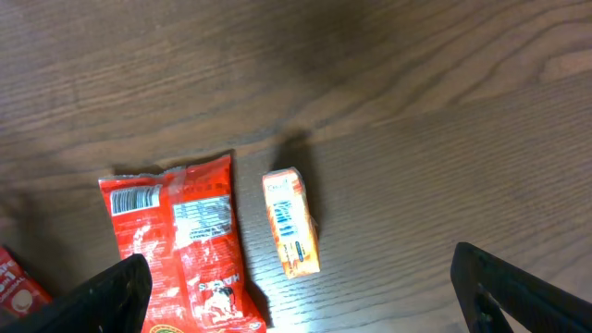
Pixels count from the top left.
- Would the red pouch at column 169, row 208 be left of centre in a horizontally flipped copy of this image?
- No.
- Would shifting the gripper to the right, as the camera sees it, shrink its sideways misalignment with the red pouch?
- No.
